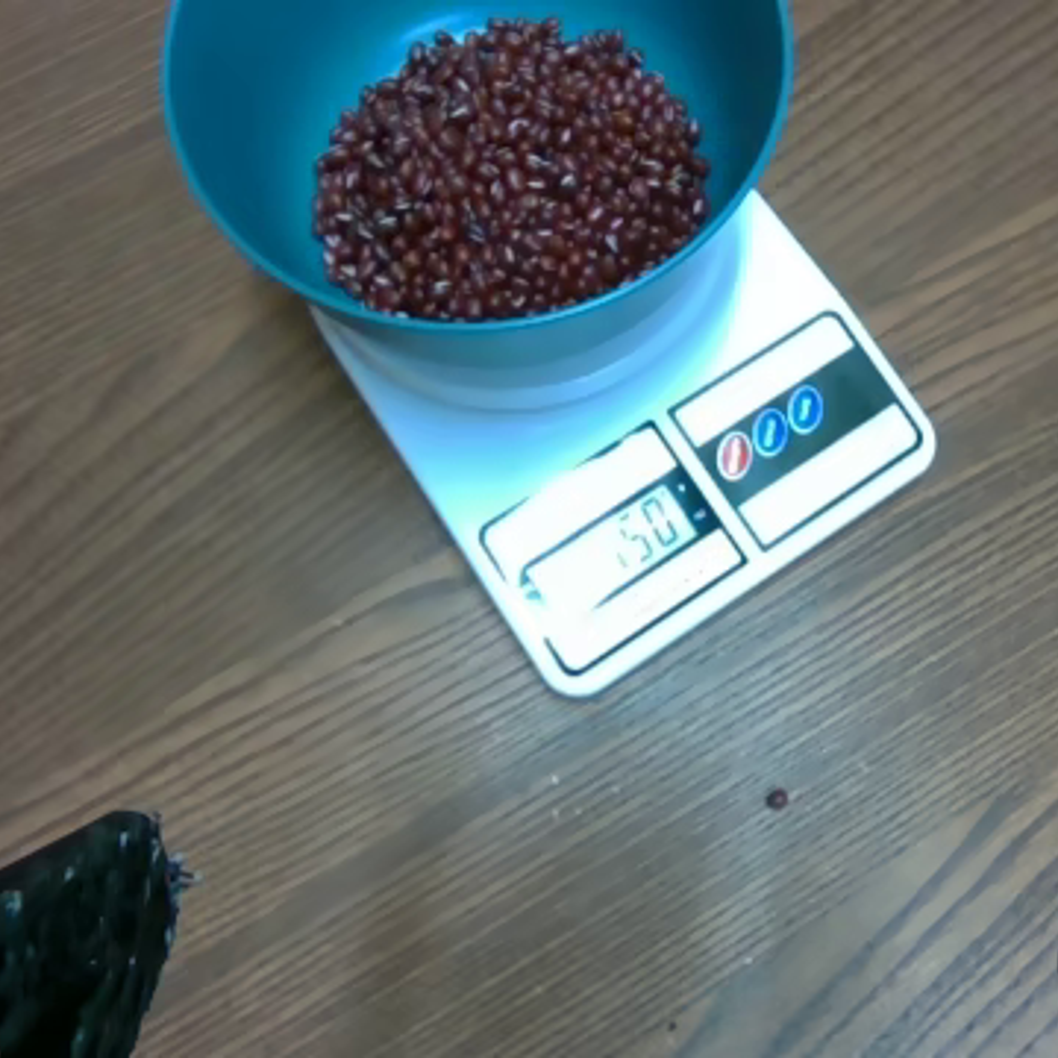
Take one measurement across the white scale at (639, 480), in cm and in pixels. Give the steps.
Physical size ≈ 15.1 cm
Edge pixels: (441, 514), (818, 269)
Size in pixels = √((818 − 441)² + (514 − 269)²) = 450 px
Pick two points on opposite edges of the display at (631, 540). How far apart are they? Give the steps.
Physical size ≈ 5.2 cm
Edge pixels: (543, 598), (681, 508)
Size in pixels = √((681 − 543)² + (598 − 508)²) = 165 px
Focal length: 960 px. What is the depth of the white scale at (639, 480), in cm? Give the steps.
Distance = focal length × physical size / size in pixels = 960 × 15.1 / 450 = 32.2 cm
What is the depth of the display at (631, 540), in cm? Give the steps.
Distance = focal length × physical size / size in pixels = 960 × 5.2 / 165 = 30.3 cm
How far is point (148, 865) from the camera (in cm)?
9.3
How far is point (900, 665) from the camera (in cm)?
31.2
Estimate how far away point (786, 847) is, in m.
0.297
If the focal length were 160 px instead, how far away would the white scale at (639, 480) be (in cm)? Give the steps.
Distance = focal length × physical size / size in pixels = 160 × 15.1 / 450 = 5.4 cm
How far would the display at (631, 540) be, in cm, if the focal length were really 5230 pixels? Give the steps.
Distance = focal length × physical size / size in pixels = 5230 × 5.2 / 165 = 164.8 cm
